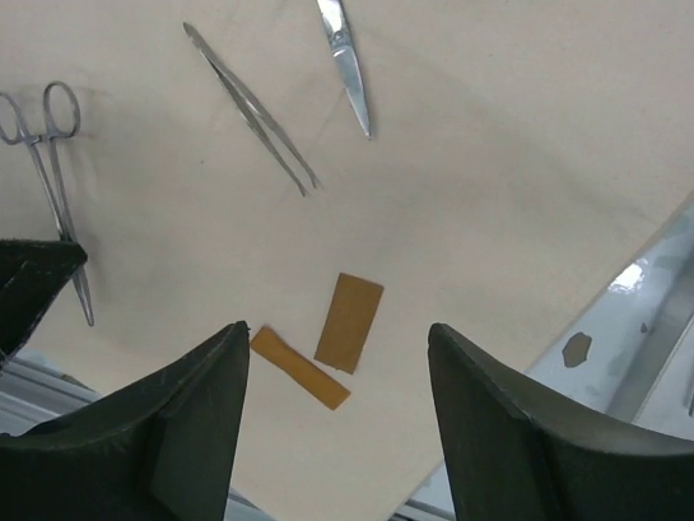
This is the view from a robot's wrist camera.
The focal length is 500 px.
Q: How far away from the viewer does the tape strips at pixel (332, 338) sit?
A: 28.5 cm.
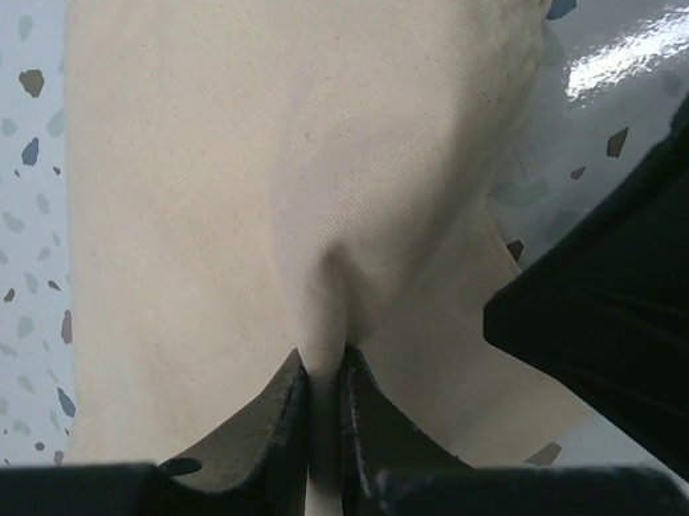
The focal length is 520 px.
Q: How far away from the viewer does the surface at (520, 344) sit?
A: 13.6 cm.
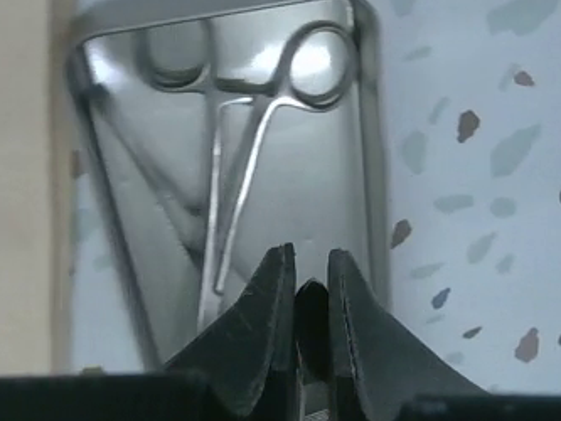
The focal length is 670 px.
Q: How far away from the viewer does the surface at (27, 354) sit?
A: 24.6 cm.
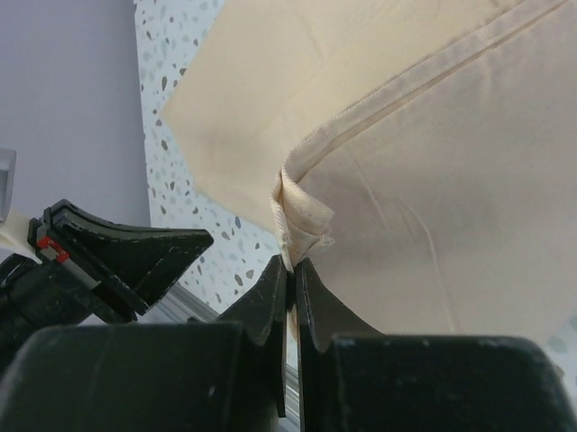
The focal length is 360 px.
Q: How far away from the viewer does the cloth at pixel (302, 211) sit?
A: 13.6 cm.
